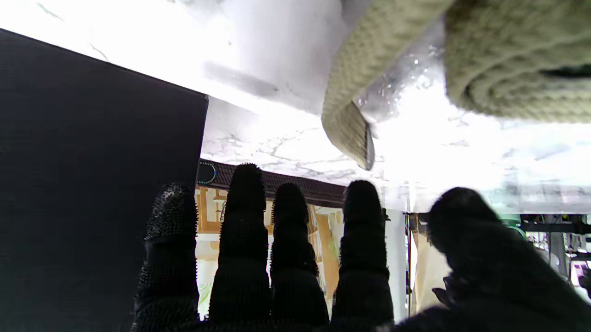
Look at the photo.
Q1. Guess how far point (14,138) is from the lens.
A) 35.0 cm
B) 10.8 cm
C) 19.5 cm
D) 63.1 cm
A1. B) 10.8 cm

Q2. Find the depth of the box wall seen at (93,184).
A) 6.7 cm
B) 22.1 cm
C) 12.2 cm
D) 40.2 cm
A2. C) 12.2 cm

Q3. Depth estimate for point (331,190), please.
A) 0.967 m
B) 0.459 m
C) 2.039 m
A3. B) 0.459 m

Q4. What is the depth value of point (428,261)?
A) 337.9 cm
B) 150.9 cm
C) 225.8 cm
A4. C) 225.8 cm

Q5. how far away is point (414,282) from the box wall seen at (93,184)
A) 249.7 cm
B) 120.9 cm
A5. A) 249.7 cm

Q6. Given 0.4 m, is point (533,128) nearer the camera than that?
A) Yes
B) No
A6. A) Yes

